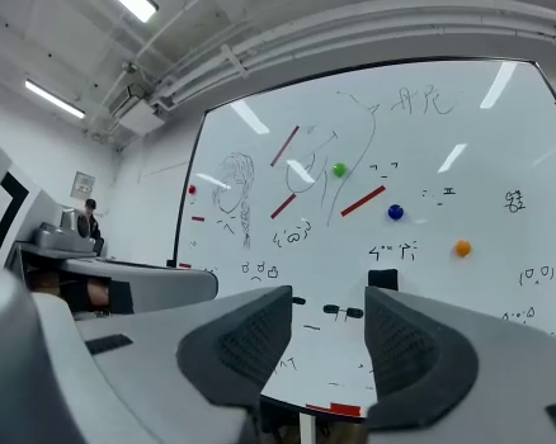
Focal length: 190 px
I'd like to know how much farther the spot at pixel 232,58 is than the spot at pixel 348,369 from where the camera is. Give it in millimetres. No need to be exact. Approximately 1119 mm.
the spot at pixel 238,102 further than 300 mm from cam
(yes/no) Yes.
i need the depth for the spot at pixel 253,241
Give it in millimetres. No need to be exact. Approximately 486 mm.
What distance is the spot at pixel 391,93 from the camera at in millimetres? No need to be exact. Approximately 353 mm.
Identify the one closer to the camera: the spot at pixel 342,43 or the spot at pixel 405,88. The spot at pixel 405,88.
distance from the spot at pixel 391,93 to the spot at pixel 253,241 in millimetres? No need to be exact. Approximately 516 mm.
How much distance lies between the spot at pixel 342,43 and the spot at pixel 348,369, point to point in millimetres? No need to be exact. Approximately 1964 mm.
